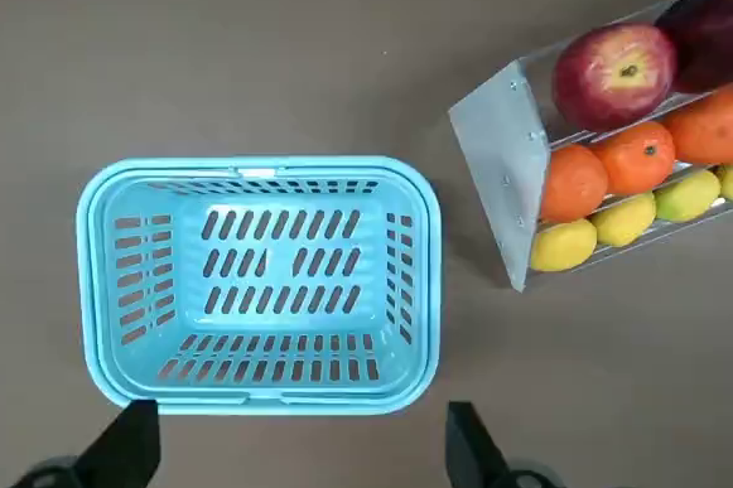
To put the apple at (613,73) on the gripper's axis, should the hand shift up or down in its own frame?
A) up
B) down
A) up
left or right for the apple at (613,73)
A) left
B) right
B) right
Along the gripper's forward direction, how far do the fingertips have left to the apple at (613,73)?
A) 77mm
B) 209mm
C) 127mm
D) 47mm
B) 209mm
